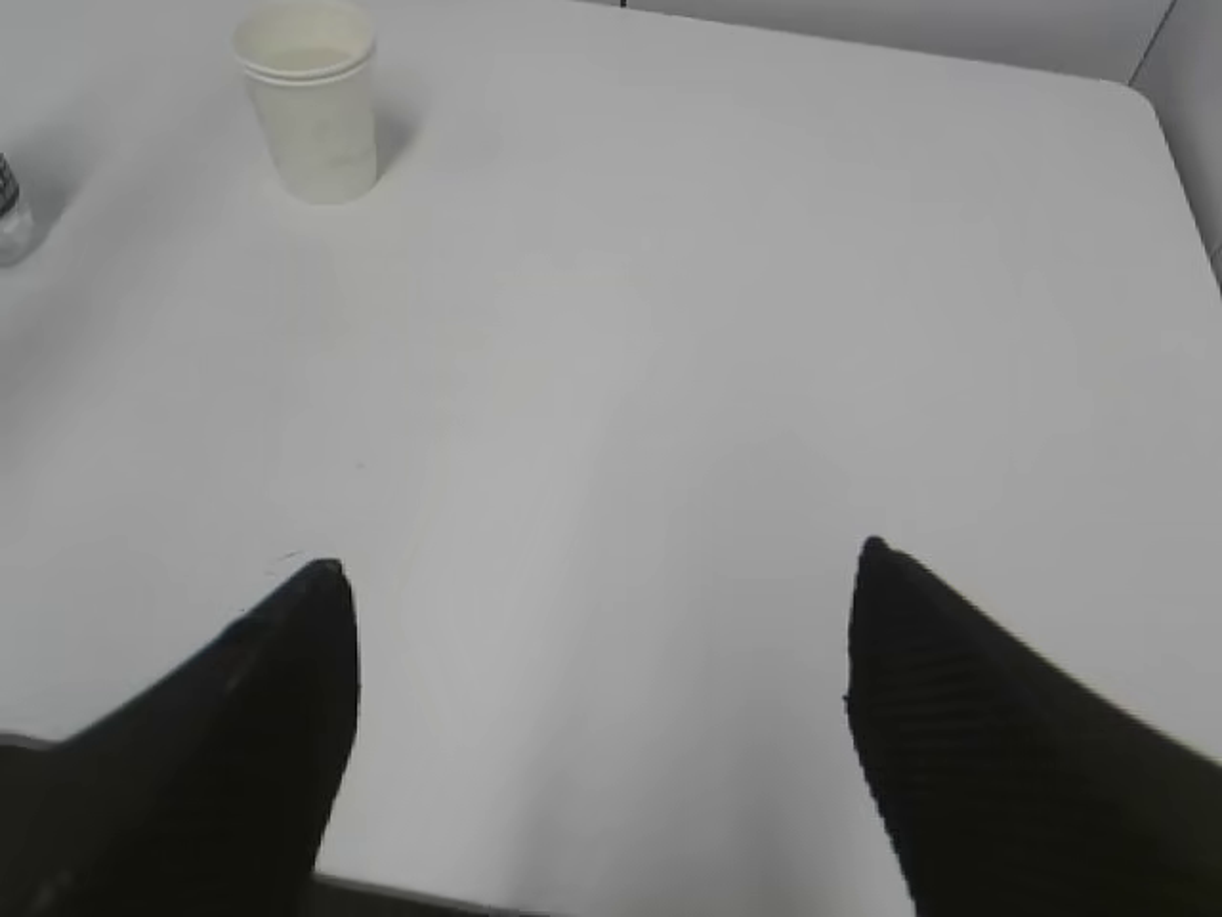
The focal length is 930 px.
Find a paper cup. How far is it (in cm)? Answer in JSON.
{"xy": [302, 52], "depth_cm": 49.9}
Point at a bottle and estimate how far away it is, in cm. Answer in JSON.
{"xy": [14, 209], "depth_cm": 47.8}
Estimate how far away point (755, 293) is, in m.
0.505
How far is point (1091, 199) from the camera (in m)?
0.573
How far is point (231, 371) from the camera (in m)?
0.448
